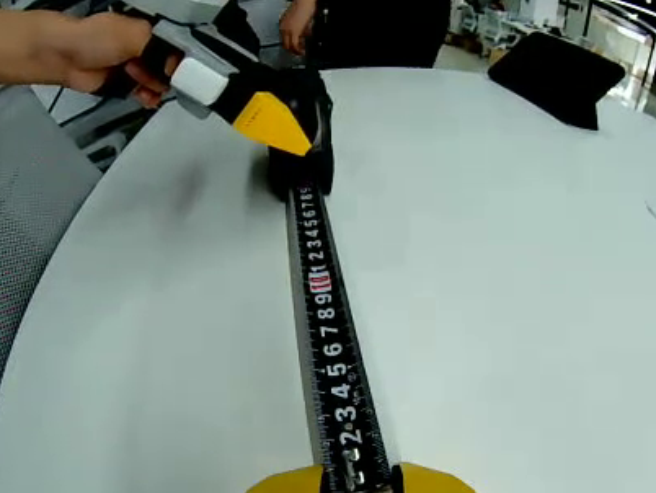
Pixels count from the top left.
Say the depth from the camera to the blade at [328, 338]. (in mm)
145mm.
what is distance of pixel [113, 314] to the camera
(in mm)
182mm.
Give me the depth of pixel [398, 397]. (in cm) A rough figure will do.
13cm.
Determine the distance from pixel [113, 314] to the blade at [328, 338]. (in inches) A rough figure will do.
5in.
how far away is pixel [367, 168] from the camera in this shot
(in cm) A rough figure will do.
27cm.
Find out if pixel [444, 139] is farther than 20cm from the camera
Yes.
